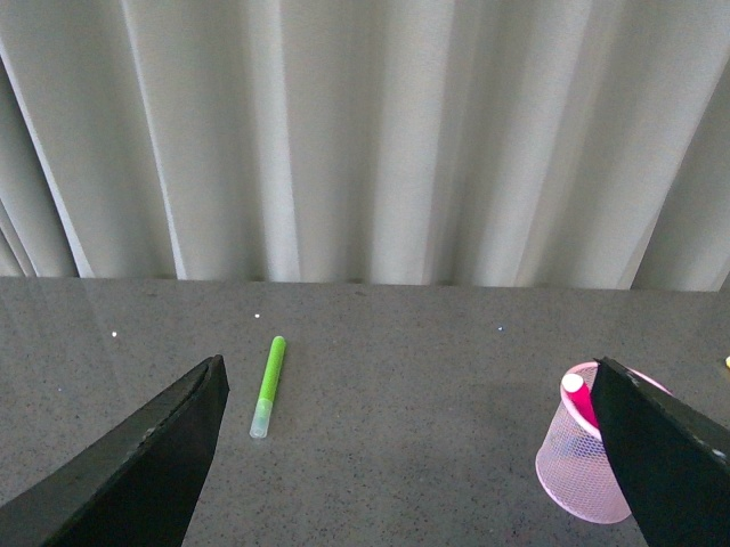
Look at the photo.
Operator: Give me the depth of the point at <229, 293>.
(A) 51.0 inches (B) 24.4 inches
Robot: B
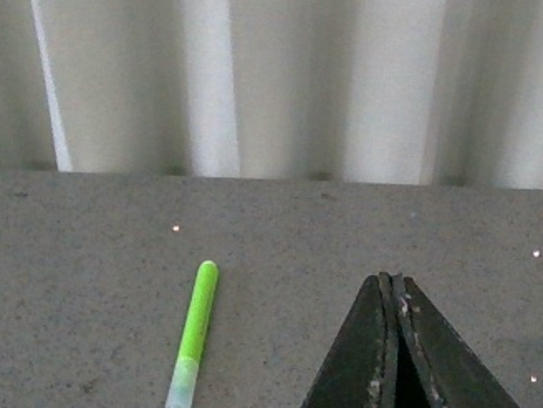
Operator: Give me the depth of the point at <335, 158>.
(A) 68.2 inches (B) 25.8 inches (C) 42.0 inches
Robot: B
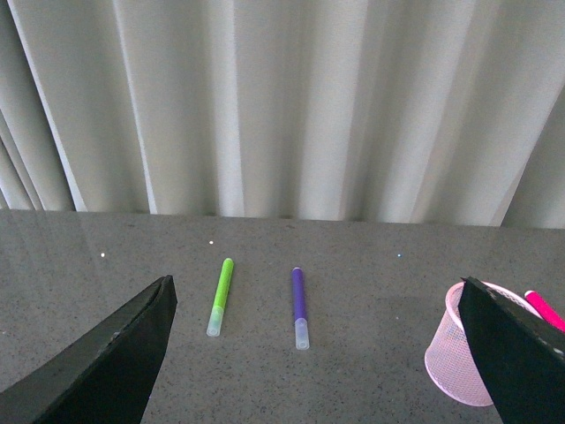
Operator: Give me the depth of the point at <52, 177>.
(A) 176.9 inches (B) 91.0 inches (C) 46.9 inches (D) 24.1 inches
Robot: D
